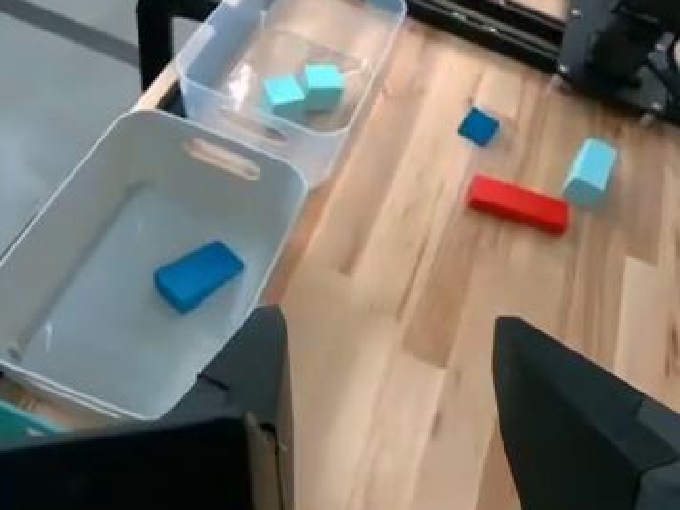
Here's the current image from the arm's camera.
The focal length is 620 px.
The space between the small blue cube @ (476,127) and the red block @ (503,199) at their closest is 5.0 centimeters.
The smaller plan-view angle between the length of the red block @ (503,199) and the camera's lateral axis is 14°.
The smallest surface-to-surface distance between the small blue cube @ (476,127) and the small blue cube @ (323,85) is 11.8 centimeters.
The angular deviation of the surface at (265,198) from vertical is 12°.
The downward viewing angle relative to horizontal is 58°.
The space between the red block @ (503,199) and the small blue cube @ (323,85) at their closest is 13.6 centimeters.
